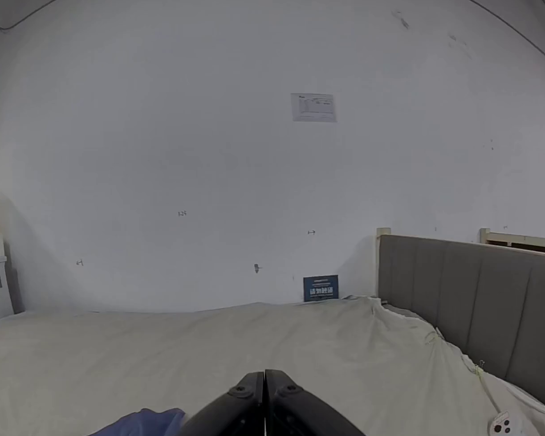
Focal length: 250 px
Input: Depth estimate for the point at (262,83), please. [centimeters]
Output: 120.6cm.
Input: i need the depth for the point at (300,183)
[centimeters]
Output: 120.0cm.
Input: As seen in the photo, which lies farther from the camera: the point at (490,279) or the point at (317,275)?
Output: The point at (317,275).
